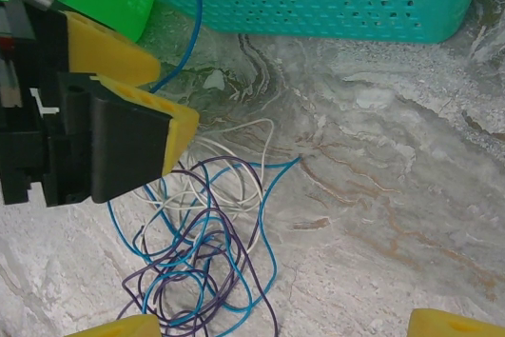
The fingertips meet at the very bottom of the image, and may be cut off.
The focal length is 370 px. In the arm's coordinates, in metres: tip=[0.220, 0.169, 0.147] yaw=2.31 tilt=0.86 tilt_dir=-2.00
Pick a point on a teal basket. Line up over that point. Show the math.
Teal basket: at (387, 0)
Where the gripper would land: (381, 320)
Offset right in the image: about 0.031 m
Offset up in the image: about 0.150 m
Image right, in the arm's axes = (cos(yaw), sin(yaw)) = (cos(2.31), sin(2.31)) = (-0.674, 0.739)
Image up, in the arm's axes = (-sin(yaw), cos(yaw)) = (-0.739, -0.674)
Move = offset right * image right + offset up * image up = 0.031 * (-0.674, 0.739) + 0.150 * (-0.739, -0.674) = (-0.132, -0.078) m
New position = tip + move = (0.220, 0.169) + (-0.132, -0.078) = (0.088, 0.091) m
Distance to move = sqrt((-0.132)^2 + (-0.078)^2) = 0.153 m
Lined up to begin with (within 0.02 m)? 0.153 >= 0.02, so no
